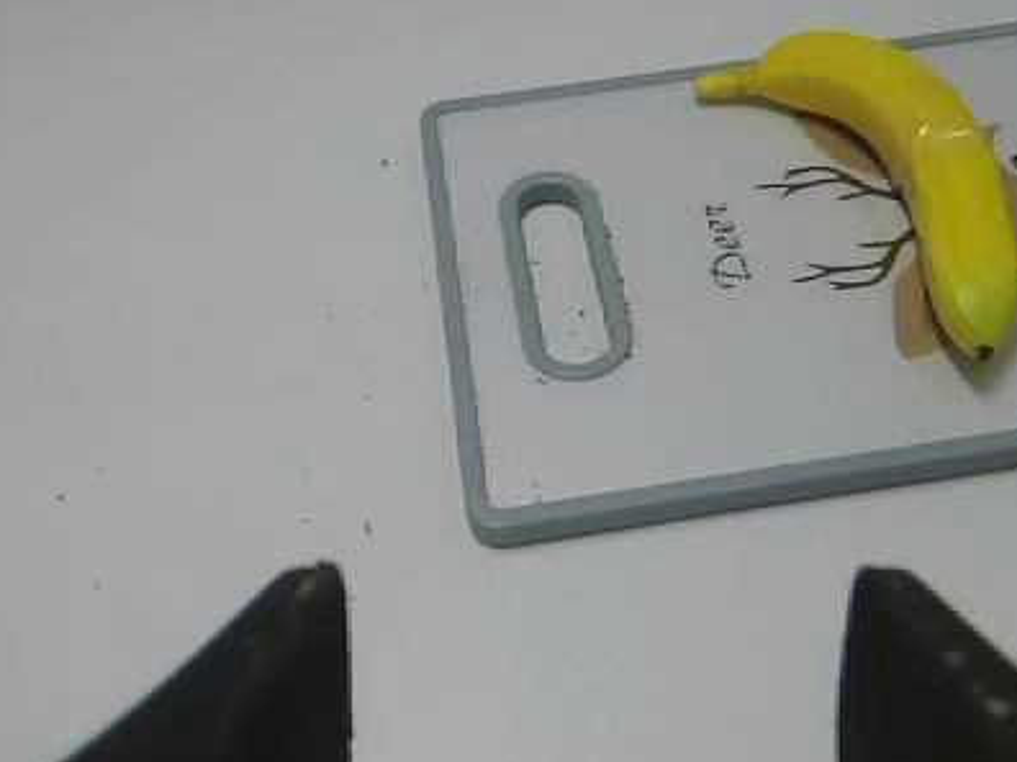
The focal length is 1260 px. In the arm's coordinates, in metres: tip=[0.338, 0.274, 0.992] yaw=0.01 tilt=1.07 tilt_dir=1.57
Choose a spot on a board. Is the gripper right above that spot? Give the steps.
Board: pixel (730, 350)
Where the gripper would land: below the image
Error right in the image ~ 0.060 m
Error up in the image ~ 0.237 m
Image right, in the arm's axes = (cos(yaw), sin(yaw)) = (cos(0.01), sin(0.01)) = (1.000, 0.010)
Image up, in the arm's axes = (-sin(yaw), cos(yaw)) = (-0.010, 1.000)
Move = error right * image right + error up * image up = 0.060 * (1.000, 0.010) + 0.237 * (-0.010, 1.000) = (0.058, 0.238) m
New position = tip + move = (0.338, 0.274) + (0.058, 0.238) = (0.396, 0.512) m
Distance to move = sqrt(0.058**2 + 0.238**2) = 0.245 m
Lined up (within 0.02 m)? 0.245 >= 0.02, so no
